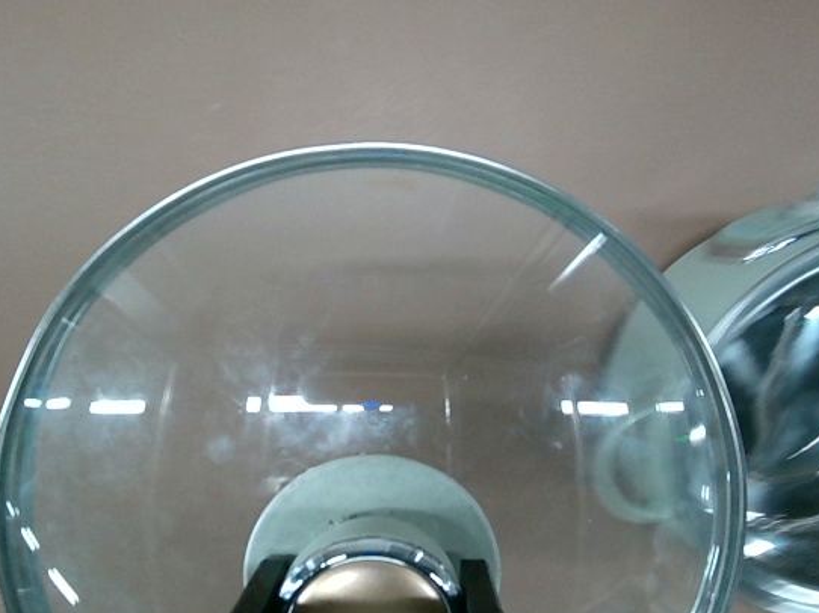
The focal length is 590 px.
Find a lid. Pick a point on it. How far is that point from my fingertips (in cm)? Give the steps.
Where the fingertips would meet: pixel (372, 590), depth ≈ 16.4 cm
Lid: pixel (416, 305), depth ≈ 37.5 cm
Forward = object depth - fingertip depth = 37.5 - 16.4 = 21.1 cm
Right of the fingertips ≈ 1.5 cm
Down from the fingertips ≈ -10.3 cm
Straight-line distance = √(forward² + right² + down²) = √(21.1² + 1.5² + (-10.3)²) = 23.5 cm
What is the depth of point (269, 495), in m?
0.333
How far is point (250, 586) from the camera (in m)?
0.142
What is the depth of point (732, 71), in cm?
39.6
